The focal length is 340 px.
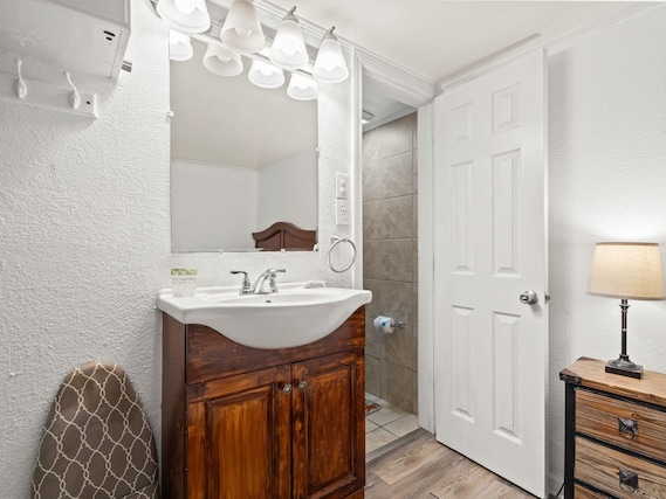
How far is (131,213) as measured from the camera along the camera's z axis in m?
1.22

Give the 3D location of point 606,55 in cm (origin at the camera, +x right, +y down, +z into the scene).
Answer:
(128, -90, 158)

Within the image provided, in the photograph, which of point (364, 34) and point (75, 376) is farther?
point (364, 34)

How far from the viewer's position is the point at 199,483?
1017 mm

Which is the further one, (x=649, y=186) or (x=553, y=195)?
(x=553, y=195)

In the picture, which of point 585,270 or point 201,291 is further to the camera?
point 585,270

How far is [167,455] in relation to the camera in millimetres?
1175

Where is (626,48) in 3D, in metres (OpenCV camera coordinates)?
(1.32, -0.90, 1.52)

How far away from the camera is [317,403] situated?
4.21 feet

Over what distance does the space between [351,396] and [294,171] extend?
3.36ft

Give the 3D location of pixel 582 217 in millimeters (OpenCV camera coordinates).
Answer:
(1205, -153, 1641)

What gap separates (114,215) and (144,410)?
0.70 m

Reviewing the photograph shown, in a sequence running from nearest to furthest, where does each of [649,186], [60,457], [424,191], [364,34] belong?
[60,457]
[649,186]
[364,34]
[424,191]

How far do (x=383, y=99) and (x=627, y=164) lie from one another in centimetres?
148

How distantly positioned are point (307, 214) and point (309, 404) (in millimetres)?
833

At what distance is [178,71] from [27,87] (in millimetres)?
474

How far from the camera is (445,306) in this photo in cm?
204

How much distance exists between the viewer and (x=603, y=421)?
4.20ft

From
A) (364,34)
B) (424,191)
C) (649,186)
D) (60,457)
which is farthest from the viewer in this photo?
(424,191)

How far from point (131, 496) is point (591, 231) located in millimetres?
2128

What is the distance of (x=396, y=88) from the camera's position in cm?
203

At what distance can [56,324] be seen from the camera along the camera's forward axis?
1100mm

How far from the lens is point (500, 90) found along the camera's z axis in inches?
69.6
